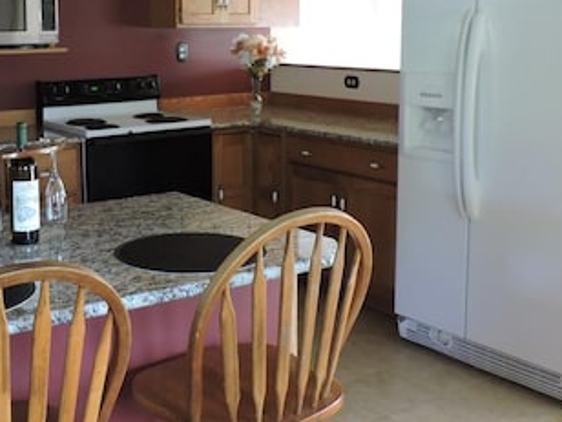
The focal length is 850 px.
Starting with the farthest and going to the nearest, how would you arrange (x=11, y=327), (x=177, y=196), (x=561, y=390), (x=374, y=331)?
(x=374, y=331)
(x=561, y=390)
(x=177, y=196)
(x=11, y=327)

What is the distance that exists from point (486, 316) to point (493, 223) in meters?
0.38

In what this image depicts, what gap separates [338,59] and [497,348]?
2.21 m

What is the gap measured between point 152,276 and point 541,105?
1.89 meters

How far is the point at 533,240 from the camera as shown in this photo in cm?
333

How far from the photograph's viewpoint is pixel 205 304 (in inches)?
64.6

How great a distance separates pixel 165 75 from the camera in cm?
498

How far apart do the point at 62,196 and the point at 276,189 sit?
2429 mm

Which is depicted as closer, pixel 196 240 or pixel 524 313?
pixel 196 240

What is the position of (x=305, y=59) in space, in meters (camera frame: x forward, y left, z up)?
(5.34, -0.15, 0.96)

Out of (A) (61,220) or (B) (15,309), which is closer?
(B) (15,309)

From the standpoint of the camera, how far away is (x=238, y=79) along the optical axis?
5.31 m

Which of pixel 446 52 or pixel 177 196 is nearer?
pixel 177 196

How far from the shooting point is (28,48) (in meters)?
4.07

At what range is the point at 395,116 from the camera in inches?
185

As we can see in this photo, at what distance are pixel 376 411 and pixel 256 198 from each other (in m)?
1.75

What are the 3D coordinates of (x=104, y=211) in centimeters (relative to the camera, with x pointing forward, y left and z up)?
(249, 52, 0)

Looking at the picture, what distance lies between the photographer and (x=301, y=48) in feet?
17.6

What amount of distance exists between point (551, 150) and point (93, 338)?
6.36ft

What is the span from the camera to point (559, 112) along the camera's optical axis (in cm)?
316

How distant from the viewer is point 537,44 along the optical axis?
3.18 metres

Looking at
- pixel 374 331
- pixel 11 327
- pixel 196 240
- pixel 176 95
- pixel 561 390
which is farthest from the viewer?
pixel 176 95

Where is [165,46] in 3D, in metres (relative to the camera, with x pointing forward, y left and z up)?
(4.94, 0.69, 0.98)
